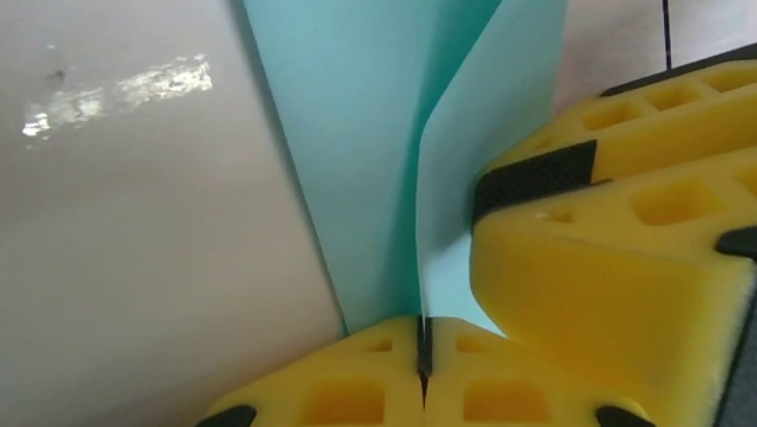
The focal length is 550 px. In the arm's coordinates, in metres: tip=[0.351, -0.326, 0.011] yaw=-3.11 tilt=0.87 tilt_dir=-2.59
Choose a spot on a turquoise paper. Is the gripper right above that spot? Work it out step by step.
Turquoise paper: at (409, 32)
Going straight down, the gripper lands at: (425, 344)
Error right in the image ≈ -0.004 m
Error up in the image ≈ 0.052 m
Image right, in the arm's axes = (cos(yaw), sin(yaw)) = (cos(-3.11), sin(-3.11)) = (-1.000, -0.032)
Image up, in the arm's axes = (-sin(yaw), cos(yaw)) = (0.032, -1.000)
Move = error right * image right + error up * image up = -0.004 * (-1.000, -0.032) + 0.052 * (0.032, -1.000) = (0.006, -0.052) m
Goal = tip + move = (0.351, -0.326) + (0.006, -0.052) = (0.357, -0.378) m
Length of the move = sqrt(0.006^2 + (-0.052)^2) = 0.052 m
Lined up (within 0.02 m)? 0.052 >= 0.02, so no
